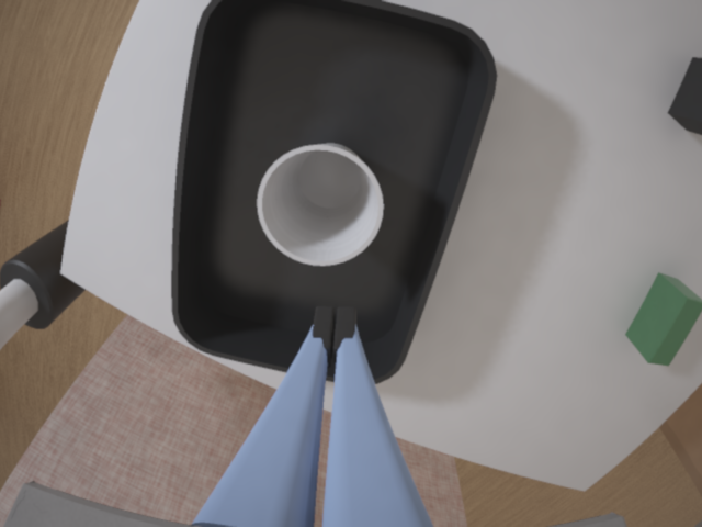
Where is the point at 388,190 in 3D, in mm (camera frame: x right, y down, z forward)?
(30, -58, 321)

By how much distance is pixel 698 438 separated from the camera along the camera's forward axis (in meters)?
0.959

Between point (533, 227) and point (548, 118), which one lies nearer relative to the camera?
point (548, 118)

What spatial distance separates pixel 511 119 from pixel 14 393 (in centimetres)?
266.0

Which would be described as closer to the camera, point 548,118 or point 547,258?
point 548,118

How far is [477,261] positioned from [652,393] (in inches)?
13.38

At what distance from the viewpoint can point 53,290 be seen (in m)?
0.371

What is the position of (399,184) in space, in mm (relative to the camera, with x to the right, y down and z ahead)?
(38, -62, 319)

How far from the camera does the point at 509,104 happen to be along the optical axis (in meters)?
0.289

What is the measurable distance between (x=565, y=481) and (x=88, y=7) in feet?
5.530

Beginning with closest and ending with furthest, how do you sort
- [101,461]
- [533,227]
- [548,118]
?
[548,118]
[533,227]
[101,461]

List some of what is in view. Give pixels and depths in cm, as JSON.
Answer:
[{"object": "bin", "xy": [308, 94], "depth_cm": 29.1}, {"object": "cup", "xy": [320, 204], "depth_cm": 32.4}, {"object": "block", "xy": [665, 320], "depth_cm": 32.1}]

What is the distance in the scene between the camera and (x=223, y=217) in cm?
33.6

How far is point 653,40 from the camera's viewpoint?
0.250m

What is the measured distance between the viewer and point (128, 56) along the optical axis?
27.9cm

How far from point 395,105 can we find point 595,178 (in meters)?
0.185

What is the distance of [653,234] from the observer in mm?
328

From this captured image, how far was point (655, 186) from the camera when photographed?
307 mm
